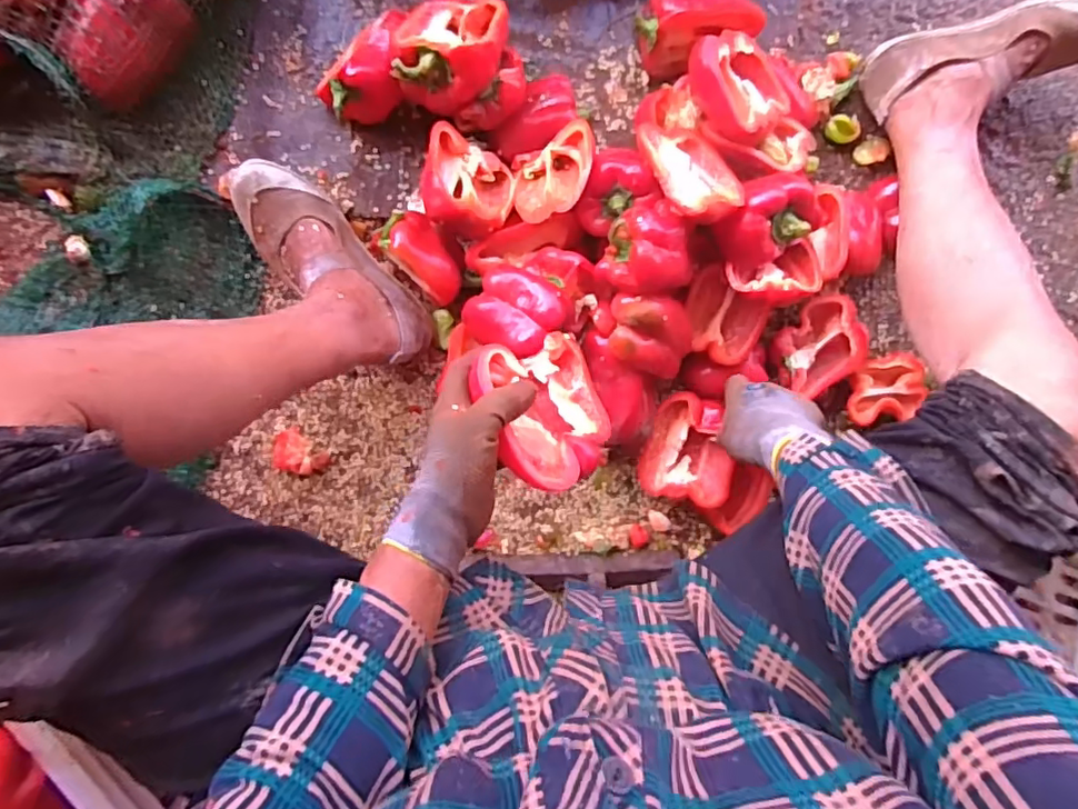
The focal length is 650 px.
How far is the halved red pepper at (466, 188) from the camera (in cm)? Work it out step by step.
Edges: (425, 156), (509, 215)
True size ≈ 9.6 cm
Apparent size = √((509 - 425)² + (215 - 156)²) = 103 px
Depth = focal length × true size / apparent size = 650 × 9.6 / 103 = 60.6 cm
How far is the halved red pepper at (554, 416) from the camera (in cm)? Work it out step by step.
Edges: (499, 344), (559, 492)
True size ≈ 11.8 cm
Apparent size = √((559 - 499)² + (492 - 344)²) = 160 px
Depth = focal length × true size / apparent size = 650 × 11.8 / 160 = 47.9 cm
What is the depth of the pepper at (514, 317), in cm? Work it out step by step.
Edges: (484, 276), (560, 329)
True size ≈ 8.5 cm
Apparent size = √((560 - 484)² + (329 - 276)²) = 93 px
Depth = focal length × true size / apparent size = 650 × 8.5 / 93 = 59.4 cm
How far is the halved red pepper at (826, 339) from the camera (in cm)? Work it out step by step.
Edges: (779, 382), (865, 325)
True size ≈ 11.1 cm
Apparent size = √((865 - 779)² + (382 - 325)²) = 103 px
Depth = focal length × true size / apparent size = 650 × 11.1 / 103 = 70.0 cm
